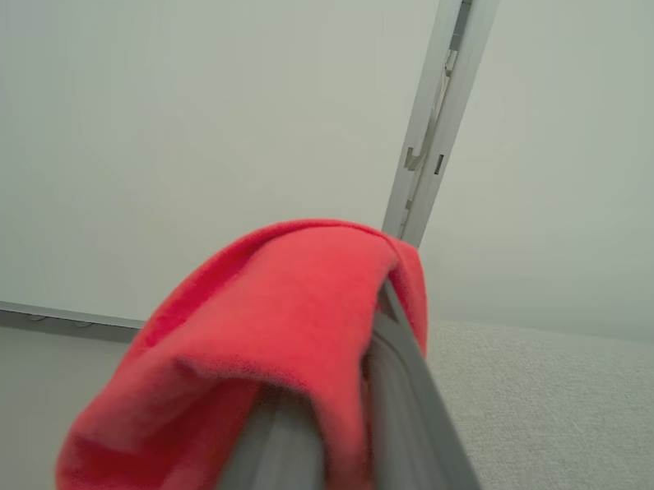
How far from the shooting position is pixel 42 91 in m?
0.603

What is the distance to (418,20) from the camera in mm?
579

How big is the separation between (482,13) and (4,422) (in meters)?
0.978

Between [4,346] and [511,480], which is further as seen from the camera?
[4,346]

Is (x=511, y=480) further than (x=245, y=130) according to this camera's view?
No

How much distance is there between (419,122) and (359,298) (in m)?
0.620

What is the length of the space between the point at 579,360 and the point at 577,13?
500 mm

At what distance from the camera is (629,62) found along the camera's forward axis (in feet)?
1.967

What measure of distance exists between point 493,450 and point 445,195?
453 millimetres

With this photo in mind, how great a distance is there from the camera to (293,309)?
7.5 cm

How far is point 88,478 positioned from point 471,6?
691mm

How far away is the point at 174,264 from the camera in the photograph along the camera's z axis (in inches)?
29.25

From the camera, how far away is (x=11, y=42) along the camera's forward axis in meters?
0.569

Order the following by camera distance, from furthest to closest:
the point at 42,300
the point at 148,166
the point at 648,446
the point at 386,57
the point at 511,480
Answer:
the point at 42,300 > the point at 148,166 > the point at 386,57 > the point at 648,446 > the point at 511,480

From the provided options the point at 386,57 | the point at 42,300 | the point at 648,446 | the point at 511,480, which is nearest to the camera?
the point at 511,480

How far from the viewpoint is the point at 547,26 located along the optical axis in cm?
58.0

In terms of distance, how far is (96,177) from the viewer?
66.7 cm

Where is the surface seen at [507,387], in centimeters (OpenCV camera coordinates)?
(17.8, 14.0, 39.8)

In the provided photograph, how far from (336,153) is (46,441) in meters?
0.644

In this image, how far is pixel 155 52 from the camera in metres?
0.585

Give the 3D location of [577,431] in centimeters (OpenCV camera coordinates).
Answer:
(22.2, 16.6, 35.6)

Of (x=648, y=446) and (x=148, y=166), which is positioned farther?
(x=148, y=166)

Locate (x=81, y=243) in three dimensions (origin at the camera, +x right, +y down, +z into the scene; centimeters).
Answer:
(-43.7, -0.2, 72.0)
